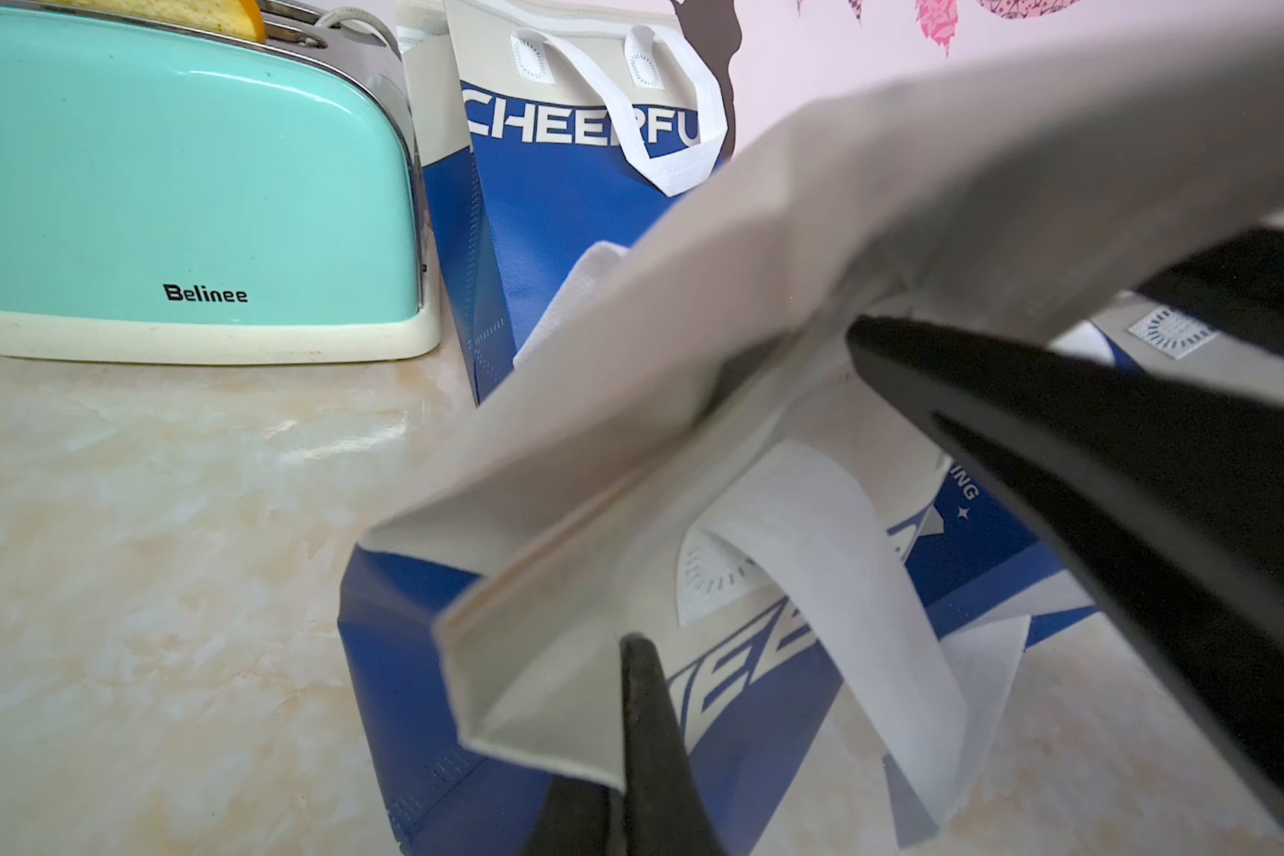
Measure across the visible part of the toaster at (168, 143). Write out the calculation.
True size ≈ 18.8 cm
Edges: (162, 363), (172, 24)
Size in the image = √((172 - 162)² + (363 - 24)²) = 339 px
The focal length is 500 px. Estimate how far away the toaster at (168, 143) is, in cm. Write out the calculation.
Depth = focal length · true size / size in the image = 500 · 18.8 / 339 = 27.7 cm
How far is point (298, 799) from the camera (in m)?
0.203
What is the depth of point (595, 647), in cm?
8.1
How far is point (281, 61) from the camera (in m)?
0.268
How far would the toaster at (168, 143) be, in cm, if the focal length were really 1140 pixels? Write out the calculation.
Depth = focal length · true size / size in the image = 1140 · 18.8 / 339 = 63.2 cm
